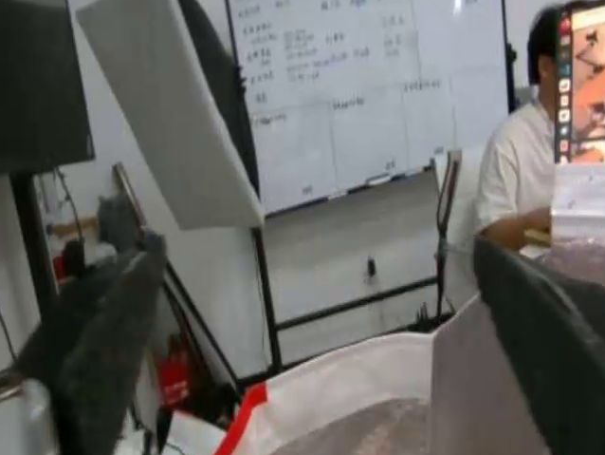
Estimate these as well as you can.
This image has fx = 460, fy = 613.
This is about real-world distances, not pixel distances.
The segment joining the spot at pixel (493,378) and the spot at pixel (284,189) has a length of 2.48 m.
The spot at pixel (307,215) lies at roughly 2.95 m from the camera.
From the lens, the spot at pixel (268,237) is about 2.89 m away.
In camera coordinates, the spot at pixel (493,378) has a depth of 0.31 m.
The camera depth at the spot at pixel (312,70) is 2.74 m.
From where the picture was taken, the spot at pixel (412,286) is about 3.08 m away.
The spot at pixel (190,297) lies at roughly 2.80 m from the camera.
